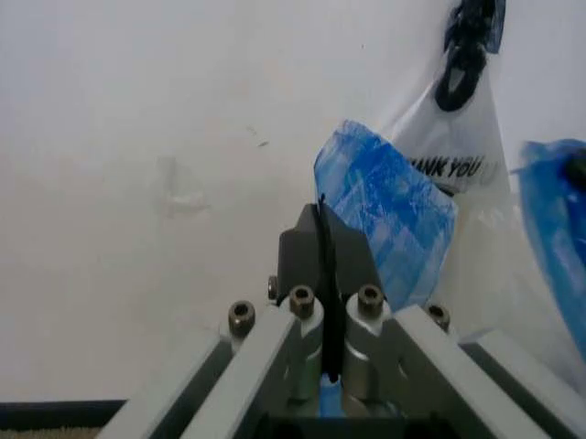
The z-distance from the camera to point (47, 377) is 50.2 cm.
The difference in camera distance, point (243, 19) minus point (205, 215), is -9.0 cm.
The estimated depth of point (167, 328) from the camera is 49.3 cm.
